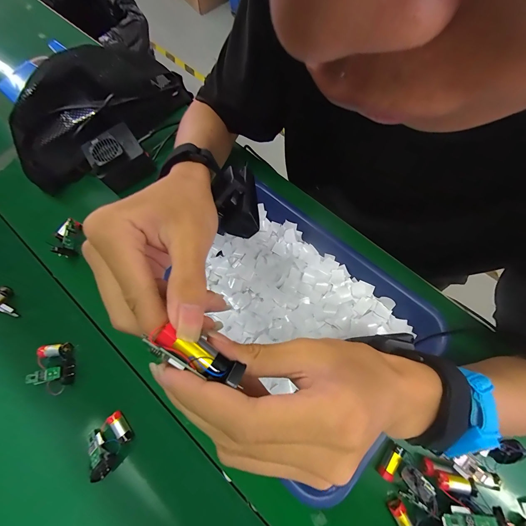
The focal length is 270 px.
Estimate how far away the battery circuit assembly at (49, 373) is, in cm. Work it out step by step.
Edge pixels: (53, 343), (53, 395)
Actual span ≈ 6.7 cm
Span in the image = 395 - 343 = 52 px
Depth = focal length · actual span / span in the image = 270 · 6.7 / 52 = 34.8 cm
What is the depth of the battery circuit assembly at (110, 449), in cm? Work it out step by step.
Edge pixels: (89, 477), (134, 433)
Actual span ≈ 7.3 cm
Span in the image = √((134 - 89)² + (477 - 433)²) = 63 px
Depth = focal length · actual span / span in the image = 270 · 7.3 / 63 = 31.3 cm
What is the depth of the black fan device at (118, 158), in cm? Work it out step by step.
Edge pixels: (101, 133), (134, 184)
Actual span ≈ 9.3 cm
Span in the image = √((134 - 101)² + (184 - 133)²) = 61 px
Depth = focal length · actual span / span in the image = 270 · 9.3 / 61 = 41.2 cm
